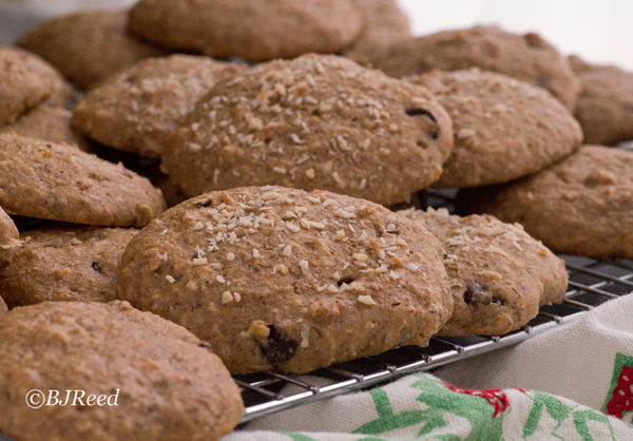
The overall length of the cookie at 288,275 works out to 7.4 centimeters.
The depth of the cookie at 288,275 is 23.7 centimeters.
From the lens, the chocolate chip at 279,347 is about 22.8 centimeters away.
